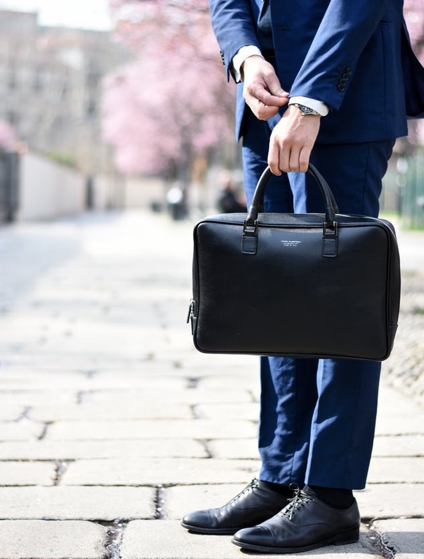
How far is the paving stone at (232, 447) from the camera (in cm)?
512.1
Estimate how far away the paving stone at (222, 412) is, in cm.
607.9
